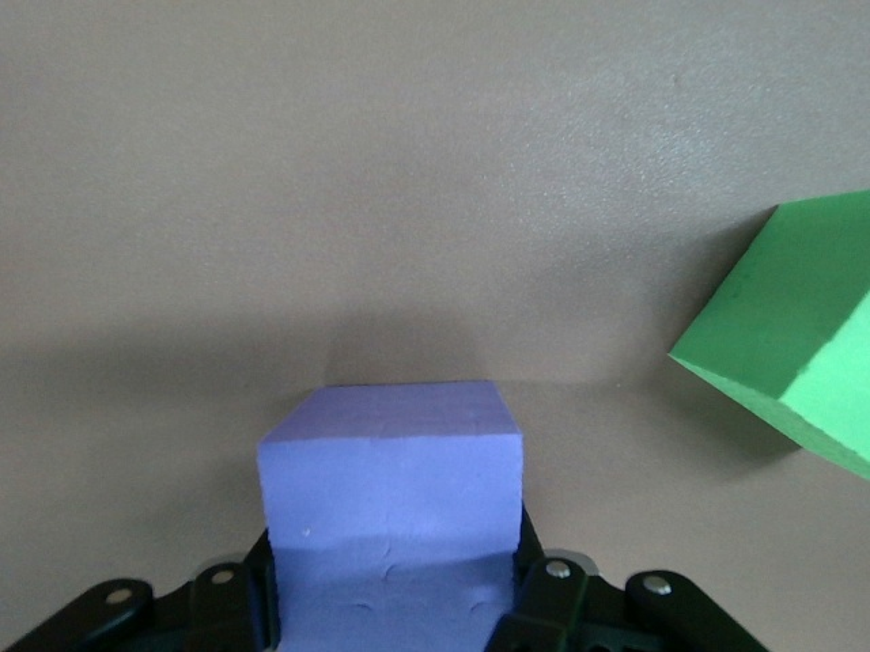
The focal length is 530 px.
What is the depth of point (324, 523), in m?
0.116
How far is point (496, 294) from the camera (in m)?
0.175
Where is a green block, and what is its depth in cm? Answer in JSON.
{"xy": [780, 336], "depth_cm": 13.1}
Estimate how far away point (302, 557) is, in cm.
11.8
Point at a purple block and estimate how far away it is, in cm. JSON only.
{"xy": [390, 481], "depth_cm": 11.5}
